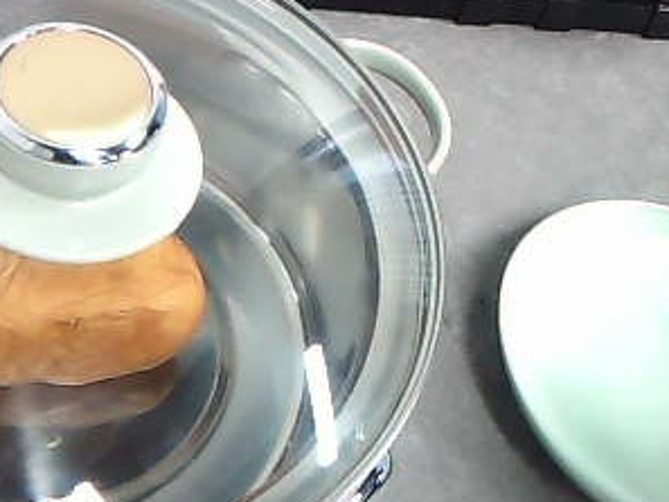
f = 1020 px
Query: between point (415, 298) and point (616, 201) which is further from camera
A: point (616, 201)
B: point (415, 298)
Result: A: point (616, 201)
Query: how far apart point (627, 341) and point (415, 298)
A: 231 millimeters
B: 89 millimeters
C: 144 millimeters
Result: A: 231 millimeters
Query: What's the distance between point (616, 201) and point (341, 419)?
A: 140 millimeters
B: 636 millimeters
C: 1352 millimeters
D: 299 millimeters
Result: D: 299 millimeters
Query: I want to know how far point (379, 300) is from the camera.
A: 338 millimeters
B: 104 millimeters
C: 609 millimeters
D: 187 millimeters
Result: A: 338 millimeters
